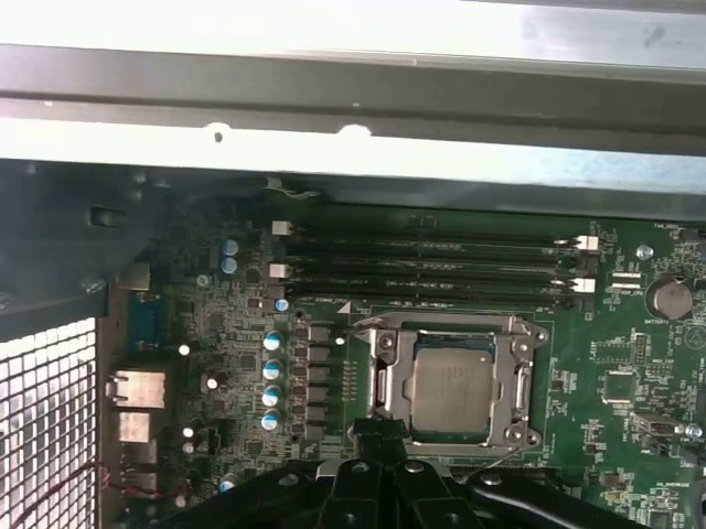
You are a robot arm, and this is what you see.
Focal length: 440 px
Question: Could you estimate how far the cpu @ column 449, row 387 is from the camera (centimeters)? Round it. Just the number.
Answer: 22

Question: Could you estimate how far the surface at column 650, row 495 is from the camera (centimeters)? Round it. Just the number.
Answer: 24

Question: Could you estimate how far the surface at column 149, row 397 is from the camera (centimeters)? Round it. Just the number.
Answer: 20

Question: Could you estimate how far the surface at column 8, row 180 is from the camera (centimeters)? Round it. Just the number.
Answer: 13

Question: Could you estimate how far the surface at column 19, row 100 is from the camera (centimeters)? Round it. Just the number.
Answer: 7

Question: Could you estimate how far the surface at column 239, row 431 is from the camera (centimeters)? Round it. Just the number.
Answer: 23

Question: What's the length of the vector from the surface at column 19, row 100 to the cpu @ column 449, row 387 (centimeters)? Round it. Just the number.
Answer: 21

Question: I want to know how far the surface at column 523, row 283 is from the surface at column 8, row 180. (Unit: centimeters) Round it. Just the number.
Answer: 22

